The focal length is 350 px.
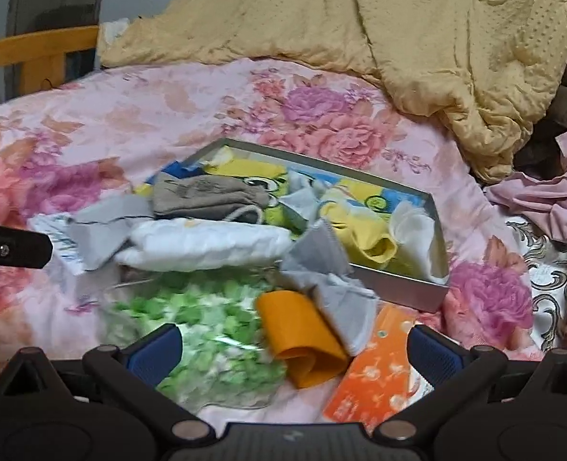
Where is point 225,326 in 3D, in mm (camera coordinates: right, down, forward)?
(-40, 67, 238)

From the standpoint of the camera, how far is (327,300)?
23.1 cm

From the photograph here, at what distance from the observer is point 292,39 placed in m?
0.73

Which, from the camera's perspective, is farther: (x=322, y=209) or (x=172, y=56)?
(x=172, y=56)

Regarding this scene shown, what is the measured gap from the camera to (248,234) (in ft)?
0.82

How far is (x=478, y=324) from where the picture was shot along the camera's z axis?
299 mm

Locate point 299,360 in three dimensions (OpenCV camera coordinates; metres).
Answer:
(0.011, 0.091, 0.236)

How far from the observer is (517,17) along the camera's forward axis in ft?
1.92

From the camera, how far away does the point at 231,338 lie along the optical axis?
231 millimetres

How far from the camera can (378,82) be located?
2.317 feet

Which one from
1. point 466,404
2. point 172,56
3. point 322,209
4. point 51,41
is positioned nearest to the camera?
point 466,404

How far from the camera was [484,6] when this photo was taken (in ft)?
2.30

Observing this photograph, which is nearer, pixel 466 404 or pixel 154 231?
pixel 466 404

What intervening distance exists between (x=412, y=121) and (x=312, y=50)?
0.27m

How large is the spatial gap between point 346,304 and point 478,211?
375 mm

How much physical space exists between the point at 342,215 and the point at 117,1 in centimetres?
154.5

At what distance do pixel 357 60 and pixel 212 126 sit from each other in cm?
36.6

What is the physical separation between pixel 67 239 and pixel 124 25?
699mm

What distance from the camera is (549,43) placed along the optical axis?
1.630ft

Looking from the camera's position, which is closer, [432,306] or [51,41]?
[432,306]

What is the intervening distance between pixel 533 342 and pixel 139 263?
350 mm

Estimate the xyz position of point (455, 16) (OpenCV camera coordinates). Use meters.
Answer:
(0.452, -0.578, 0.737)

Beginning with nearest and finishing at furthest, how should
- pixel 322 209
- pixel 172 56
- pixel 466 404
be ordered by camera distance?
1. pixel 466 404
2. pixel 322 209
3. pixel 172 56
